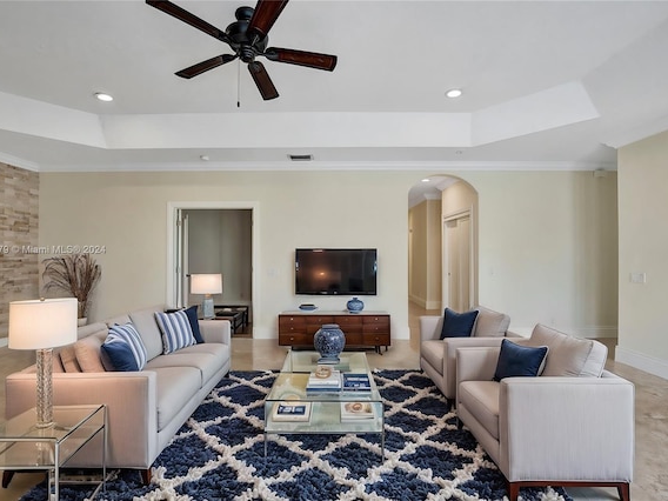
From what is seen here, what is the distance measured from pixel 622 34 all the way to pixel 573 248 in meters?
3.50

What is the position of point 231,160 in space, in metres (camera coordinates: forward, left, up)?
(5.33, 1.53, 1.34)

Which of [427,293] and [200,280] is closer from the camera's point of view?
[200,280]

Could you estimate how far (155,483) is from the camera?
2.03m

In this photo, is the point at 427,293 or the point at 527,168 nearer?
the point at 527,168

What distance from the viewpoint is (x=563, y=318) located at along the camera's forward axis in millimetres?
5579

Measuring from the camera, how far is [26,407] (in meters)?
2.07

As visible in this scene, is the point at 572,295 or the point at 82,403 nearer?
the point at 82,403

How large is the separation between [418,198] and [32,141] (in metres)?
7.40

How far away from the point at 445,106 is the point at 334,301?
305cm

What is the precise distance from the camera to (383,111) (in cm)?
442

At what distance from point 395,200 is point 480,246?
1.50 meters

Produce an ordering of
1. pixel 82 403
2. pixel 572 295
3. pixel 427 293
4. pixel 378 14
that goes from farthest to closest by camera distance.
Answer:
pixel 427 293
pixel 572 295
pixel 378 14
pixel 82 403

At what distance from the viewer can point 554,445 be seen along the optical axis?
1.89 m

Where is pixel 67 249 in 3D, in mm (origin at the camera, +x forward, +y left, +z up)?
(5542, 4129, 10)

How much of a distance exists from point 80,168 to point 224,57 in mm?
4467

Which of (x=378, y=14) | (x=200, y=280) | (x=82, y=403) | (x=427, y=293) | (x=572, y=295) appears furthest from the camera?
(x=427, y=293)

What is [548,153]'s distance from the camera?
510cm

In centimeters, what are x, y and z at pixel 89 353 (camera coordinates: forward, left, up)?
(230, 157, -66)

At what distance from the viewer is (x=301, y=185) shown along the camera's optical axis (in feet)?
18.1

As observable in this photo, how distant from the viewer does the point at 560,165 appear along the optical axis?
554 centimetres

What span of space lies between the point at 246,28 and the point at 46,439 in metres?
2.48

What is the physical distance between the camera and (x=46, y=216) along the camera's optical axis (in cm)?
556
